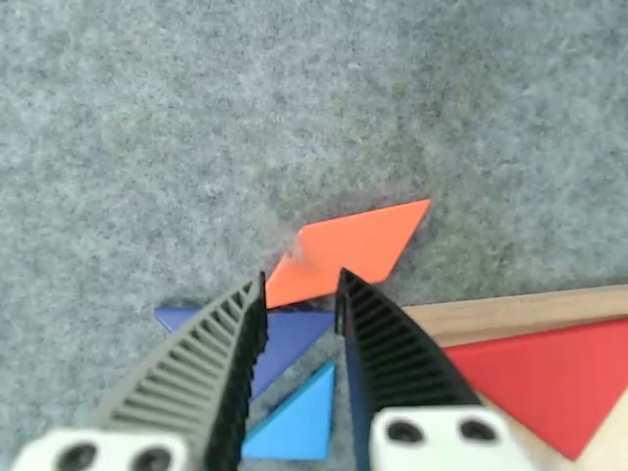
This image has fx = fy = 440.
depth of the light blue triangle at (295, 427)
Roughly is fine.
~16 cm.
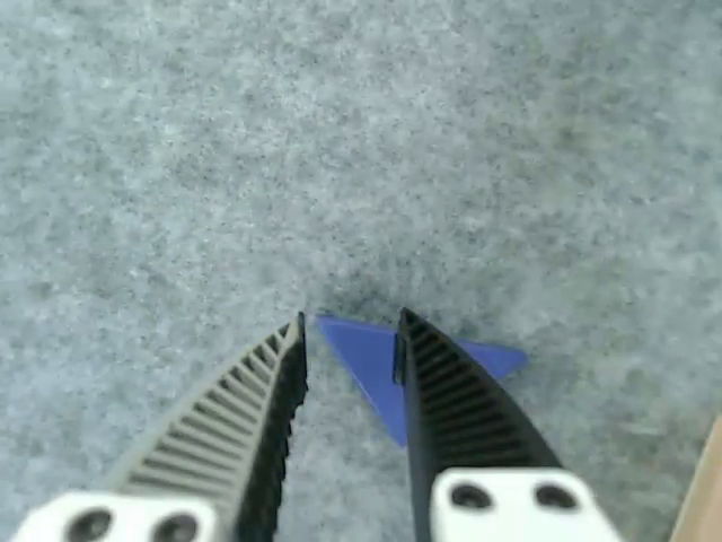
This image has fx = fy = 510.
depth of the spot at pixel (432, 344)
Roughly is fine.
~12 cm.
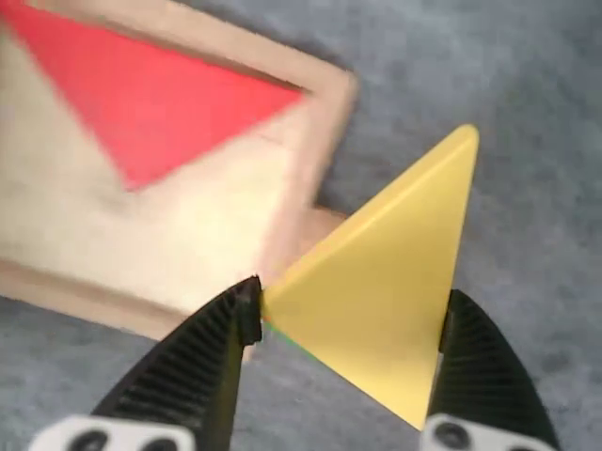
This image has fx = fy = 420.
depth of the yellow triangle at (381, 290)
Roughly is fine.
~11 cm.
